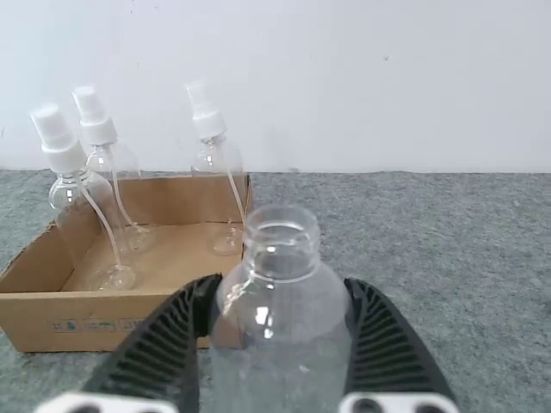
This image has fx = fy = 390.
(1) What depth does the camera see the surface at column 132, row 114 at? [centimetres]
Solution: 47.1
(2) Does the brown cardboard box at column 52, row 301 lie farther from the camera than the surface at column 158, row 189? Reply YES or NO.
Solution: NO
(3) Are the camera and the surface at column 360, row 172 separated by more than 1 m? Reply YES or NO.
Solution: NO
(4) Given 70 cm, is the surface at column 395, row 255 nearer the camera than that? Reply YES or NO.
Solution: YES
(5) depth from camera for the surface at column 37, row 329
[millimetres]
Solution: 251
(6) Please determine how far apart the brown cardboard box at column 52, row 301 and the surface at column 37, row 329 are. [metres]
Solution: 0.032
